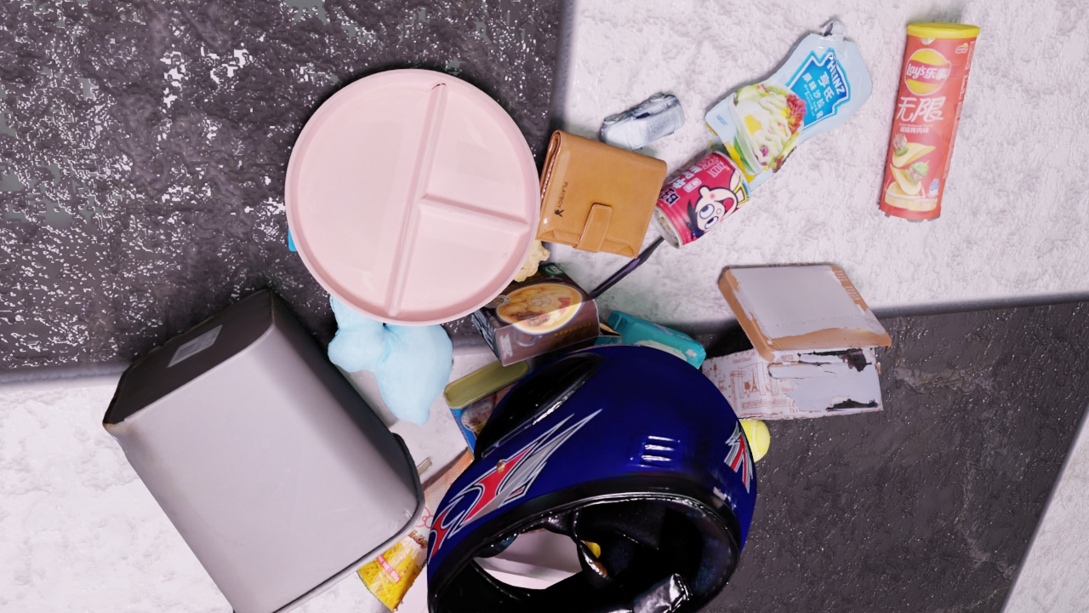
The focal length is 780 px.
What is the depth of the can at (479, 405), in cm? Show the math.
Opposite edges: (528, 363), (467, 448)
Real size across the view ≈ 11.5 cm
Size in pixels = sqrt((528 - 467)^2 + (448 - 363)^2) = 105 px
Depth = focal length * real size / size in pixels = 780 * 11.5 / 105 = 85.4 cm
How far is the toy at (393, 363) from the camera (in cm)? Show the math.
Opposite edges: (327, 348), (448, 380)
Real size across the view ≈ 12.5 cm
Size in pixels = sqrt((448 - 327)^2 + (380 - 348)^2) = 125 px
Depth = focal length * real size / size in pixels = 780 * 12.5 / 125 = 78.0 cm
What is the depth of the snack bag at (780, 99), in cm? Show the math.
Opposite edges: (726, 153), (859, 52)
Real size across the view ≈ 18.0 cm
Size in pixels = sqrt((859 - 726)^2 + (153 - 52)^2) = 167 px
Depth = focal length * real size / size in pixels = 780 * 18.0 / 167 = 84.1 cm
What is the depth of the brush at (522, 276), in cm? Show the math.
Opposite edges: (290, 249), (547, 259)
Real size across the view ≈ 25.0 cm
Size in pixels = sqrt((547 - 290)^2 + (259 - 249)^2) = 257 px
Depth = focal length * real size / size in pixels = 780 * 25.0 / 257 = 75.9 cm
